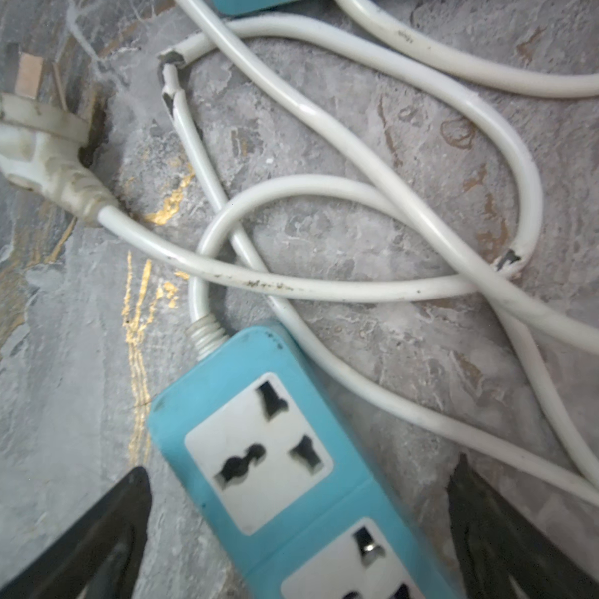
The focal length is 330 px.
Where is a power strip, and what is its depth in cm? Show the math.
Pixel: (297, 504)
Edge pixels: (224, 547), (362, 456)
Apparent size = sqrt((362 - 224)^2 + (547 - 456)^2) = 165 px
Actual size ≈ 4.8 cm
Distance = focal length * actual size / apparent size = 330 * 4.8 / 165 = 9.6 cm
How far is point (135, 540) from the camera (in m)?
0.09
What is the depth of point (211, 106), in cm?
13.1
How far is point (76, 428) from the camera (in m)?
0.13
